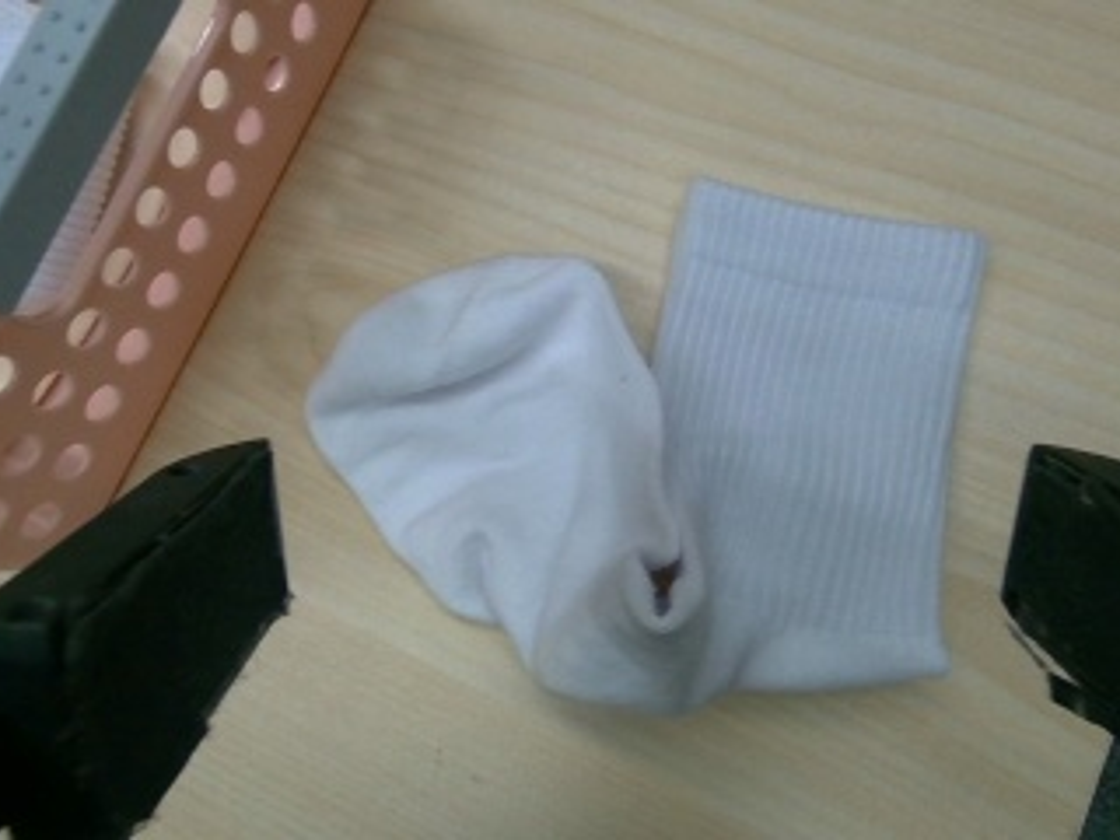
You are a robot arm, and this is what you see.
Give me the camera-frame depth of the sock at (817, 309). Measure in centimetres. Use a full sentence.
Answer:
The distance between the lens and the sock at (817, 309) is 18.6 centimetres.
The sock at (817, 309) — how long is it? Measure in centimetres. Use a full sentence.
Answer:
The actual length of the sock at (817, 309) is close to 11.5 centimetres.
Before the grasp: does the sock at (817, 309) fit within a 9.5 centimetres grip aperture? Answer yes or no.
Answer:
yes
